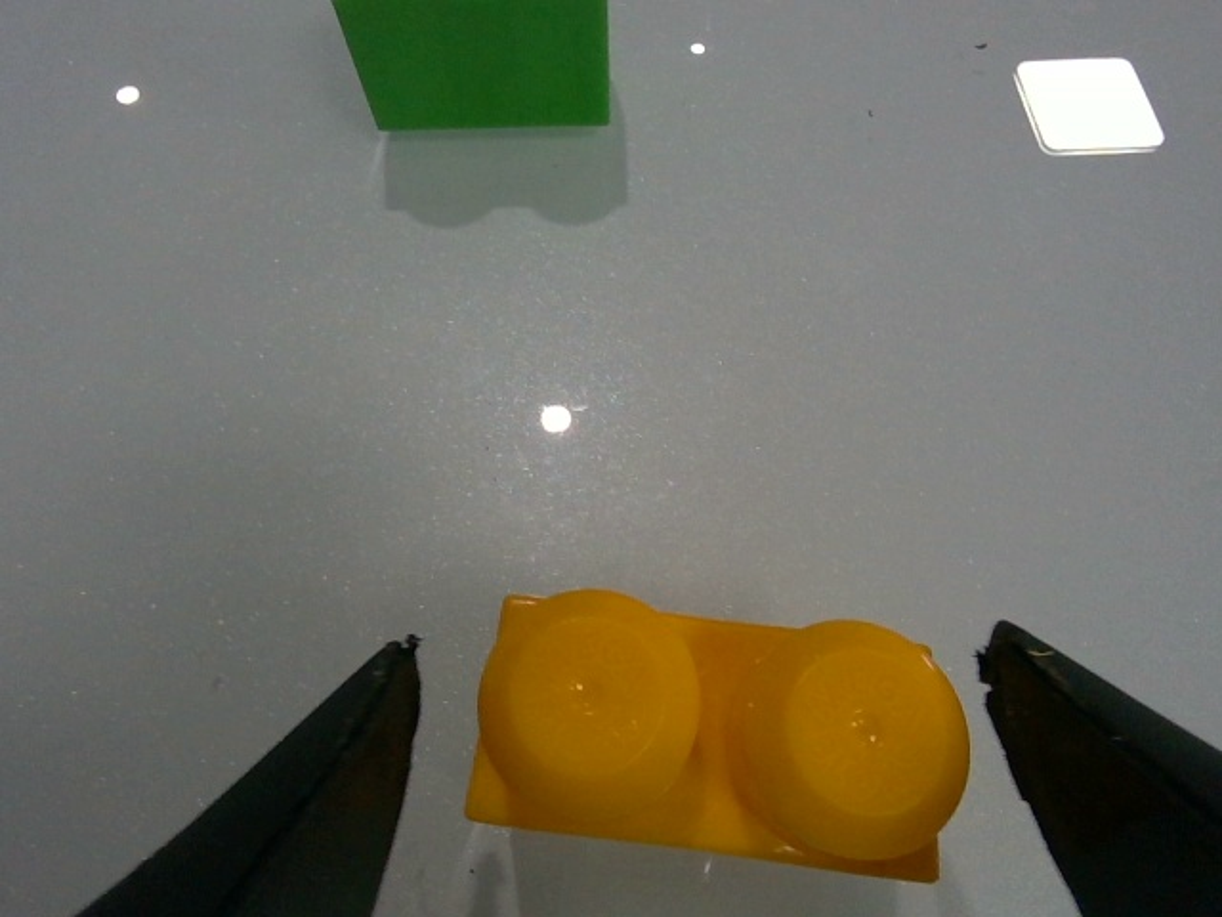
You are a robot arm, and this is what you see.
| the yellow block length | 6 cm |
| the yellow block - width | 3 cm |
| the yellow block distance from viewpoint | 10 cm |
